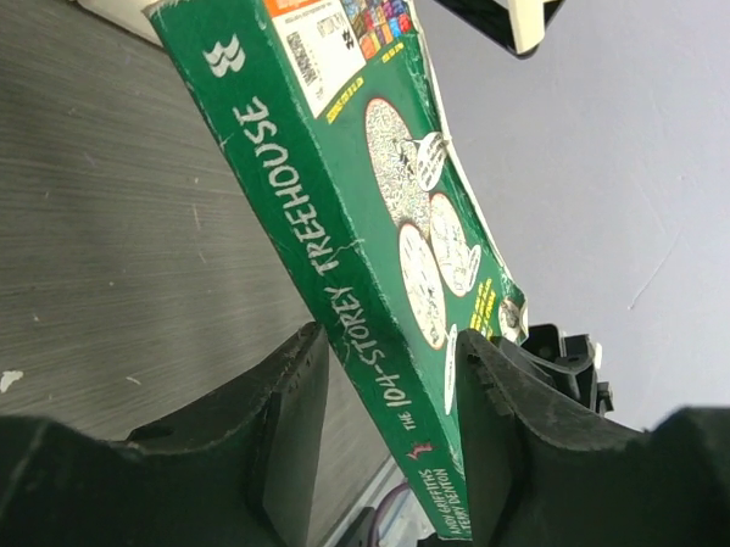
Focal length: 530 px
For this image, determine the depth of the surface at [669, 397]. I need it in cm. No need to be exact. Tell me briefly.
In this image, the depth of the surface at [669, 397] is roughly 61 cm.
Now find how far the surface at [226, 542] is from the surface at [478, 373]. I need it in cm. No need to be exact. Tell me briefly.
The estimated distance from the surface at [226, 542] to the surface at [478, 373] is 6 cm.
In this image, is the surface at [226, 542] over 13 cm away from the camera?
No.
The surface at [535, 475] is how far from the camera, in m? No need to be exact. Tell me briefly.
The distance between the lens and the surface at [535, 475] is 0.06 m.
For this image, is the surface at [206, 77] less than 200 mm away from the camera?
Yes.
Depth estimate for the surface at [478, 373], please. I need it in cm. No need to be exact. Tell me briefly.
Along the camera's viewing axis, the surface at [478, 373] is 10 cm out.
